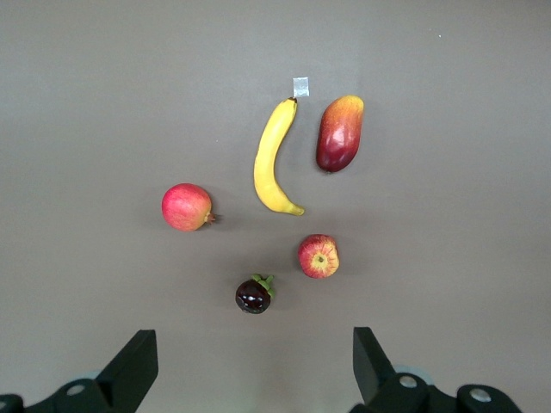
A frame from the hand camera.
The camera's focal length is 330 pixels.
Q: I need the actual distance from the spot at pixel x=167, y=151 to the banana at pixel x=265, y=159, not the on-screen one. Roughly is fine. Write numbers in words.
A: one hundred seventy-one millimetres
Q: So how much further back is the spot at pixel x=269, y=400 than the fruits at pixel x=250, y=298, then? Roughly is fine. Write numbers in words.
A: one hundred five millimetres
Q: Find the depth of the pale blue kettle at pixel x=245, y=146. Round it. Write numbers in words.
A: not visible
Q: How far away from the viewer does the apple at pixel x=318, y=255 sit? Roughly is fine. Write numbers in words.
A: five hundred twenty-eight millimetres
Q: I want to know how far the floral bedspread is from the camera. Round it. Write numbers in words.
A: not visible
